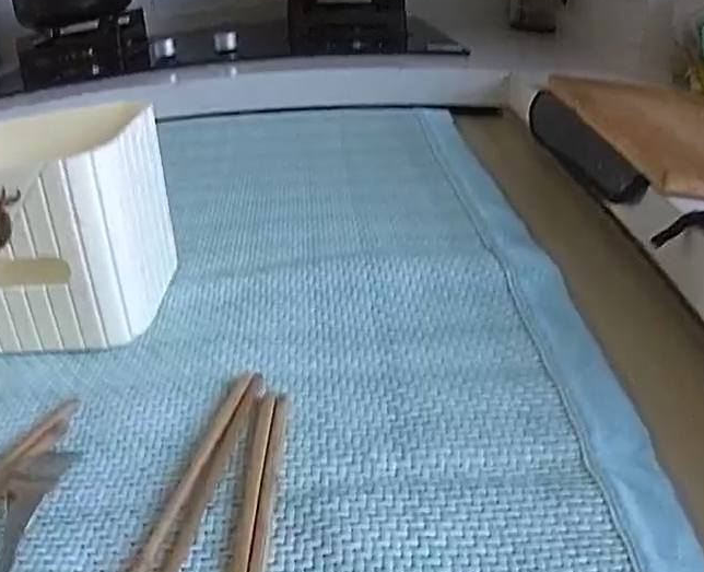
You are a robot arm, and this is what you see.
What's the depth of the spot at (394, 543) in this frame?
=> 25.8 centimetres
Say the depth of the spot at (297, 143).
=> 70.6 centimetres
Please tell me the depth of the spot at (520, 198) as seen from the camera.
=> 58.2 centimetres
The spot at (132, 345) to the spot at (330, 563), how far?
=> 20.3 centimetres
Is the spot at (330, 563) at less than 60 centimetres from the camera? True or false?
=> true
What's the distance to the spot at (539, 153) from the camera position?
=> 69.7 centimetres
